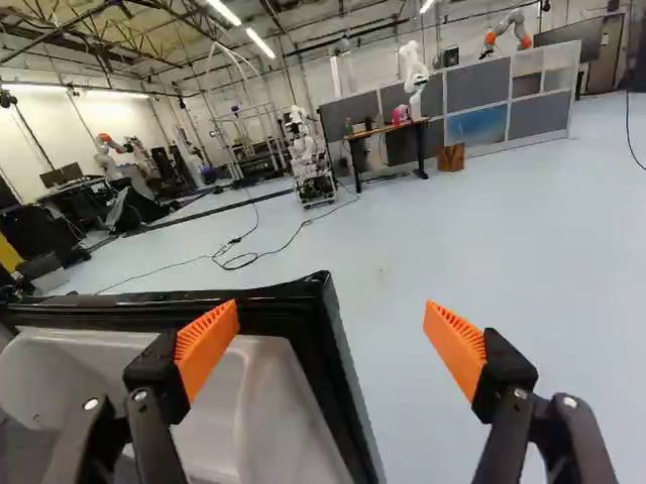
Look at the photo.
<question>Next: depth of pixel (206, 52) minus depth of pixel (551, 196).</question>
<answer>4.18m</answer>
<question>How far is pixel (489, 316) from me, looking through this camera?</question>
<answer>1.10m</answer>
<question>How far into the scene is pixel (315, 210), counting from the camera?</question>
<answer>3.08m</answer>
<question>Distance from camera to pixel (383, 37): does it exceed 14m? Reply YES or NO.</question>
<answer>NO</answer>
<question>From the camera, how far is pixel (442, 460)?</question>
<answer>0.68m</answer>
